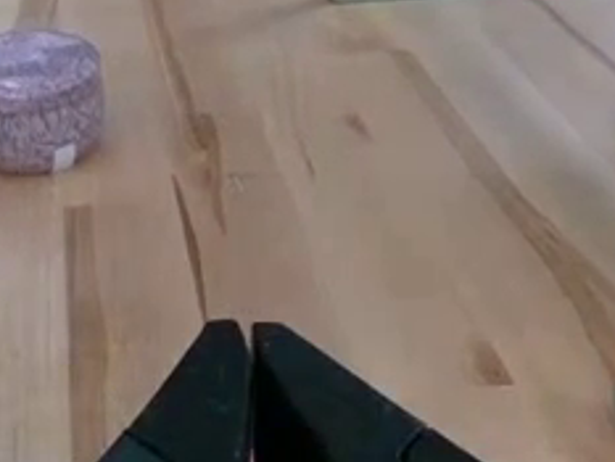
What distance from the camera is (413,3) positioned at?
19.49 inches

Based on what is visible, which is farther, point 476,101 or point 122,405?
point 476,101

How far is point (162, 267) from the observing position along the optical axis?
0.972 feet

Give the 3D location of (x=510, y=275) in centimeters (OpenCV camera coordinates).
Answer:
(6.8, 1.5, 30.8)

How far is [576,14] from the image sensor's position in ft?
1.60

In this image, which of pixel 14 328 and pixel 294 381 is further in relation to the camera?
pixel 14 328

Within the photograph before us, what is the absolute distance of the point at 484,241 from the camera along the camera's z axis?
1.056ft

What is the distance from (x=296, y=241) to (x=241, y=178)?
1.79 inches

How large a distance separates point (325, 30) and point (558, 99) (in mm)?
123

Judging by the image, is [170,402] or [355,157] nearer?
[170,402]

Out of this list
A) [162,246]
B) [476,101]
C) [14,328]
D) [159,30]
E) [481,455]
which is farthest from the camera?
[159,30]

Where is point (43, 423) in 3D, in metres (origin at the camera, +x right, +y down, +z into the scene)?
(-0.076, 0.055, 0.239)

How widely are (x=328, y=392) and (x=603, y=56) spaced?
404mm

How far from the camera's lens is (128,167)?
34.5 centimetres

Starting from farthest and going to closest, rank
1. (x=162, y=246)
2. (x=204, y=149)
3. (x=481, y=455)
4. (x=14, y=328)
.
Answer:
1. (x=204, y=149)
2. (x=162, y=246)
3. (x=14, y=328)
4. (x=481, y=455)

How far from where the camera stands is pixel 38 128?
32.1 centimetres

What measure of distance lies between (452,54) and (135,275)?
8.81 inches

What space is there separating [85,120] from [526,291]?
17.6cm

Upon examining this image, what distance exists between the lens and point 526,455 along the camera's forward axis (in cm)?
24.6

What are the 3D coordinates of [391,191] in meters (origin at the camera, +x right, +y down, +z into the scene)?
(0.031, -0.015, 0.343)

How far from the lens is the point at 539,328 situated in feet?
0.94

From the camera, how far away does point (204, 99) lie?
0.39m

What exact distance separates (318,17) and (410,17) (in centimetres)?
5.0
